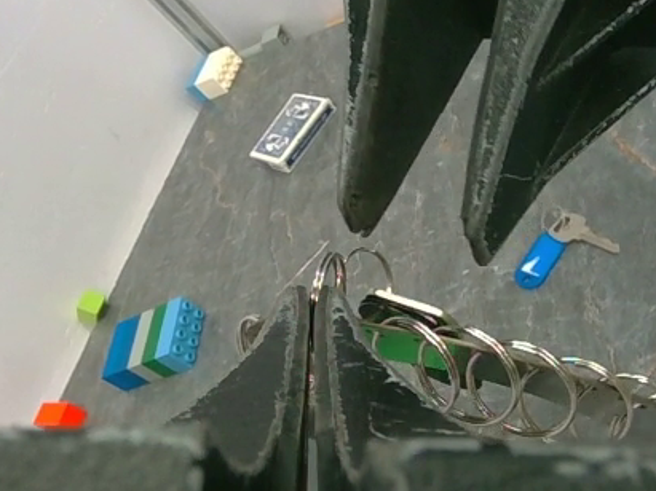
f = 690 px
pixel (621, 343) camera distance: 412 mm
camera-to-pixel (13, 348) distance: 763 mm
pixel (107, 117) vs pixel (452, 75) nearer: pixel (452, 75)
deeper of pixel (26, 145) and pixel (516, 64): pixel (26, 145)
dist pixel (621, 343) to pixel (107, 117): 696 mm
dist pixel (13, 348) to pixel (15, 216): 149 mm
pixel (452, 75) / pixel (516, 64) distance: 51 mm
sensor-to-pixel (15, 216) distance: 780 mm
